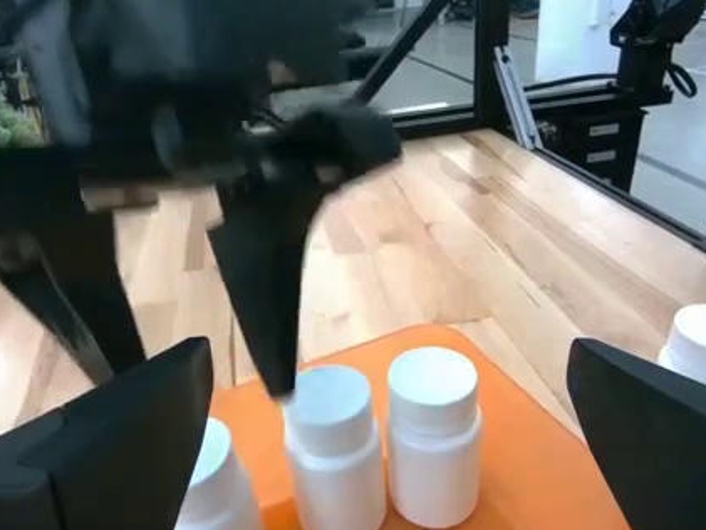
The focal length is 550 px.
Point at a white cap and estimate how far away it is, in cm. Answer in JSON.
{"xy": [430, 373], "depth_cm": 22.2}
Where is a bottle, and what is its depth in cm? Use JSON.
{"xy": [433, 421], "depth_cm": 21.0}
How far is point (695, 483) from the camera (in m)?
0.07
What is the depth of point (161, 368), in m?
0.09
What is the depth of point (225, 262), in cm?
19.5
